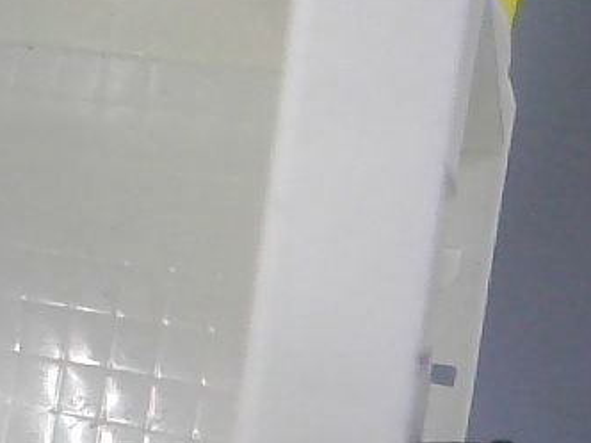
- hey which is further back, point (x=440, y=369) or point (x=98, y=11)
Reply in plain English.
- Point (x=98, y=11) is deeper.
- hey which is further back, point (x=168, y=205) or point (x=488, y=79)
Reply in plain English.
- Point (x=168, y=205) is deeper.
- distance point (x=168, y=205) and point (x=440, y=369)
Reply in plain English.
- It's about 0.132 m.
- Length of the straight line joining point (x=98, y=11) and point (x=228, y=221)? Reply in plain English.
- 0.086 m or so.
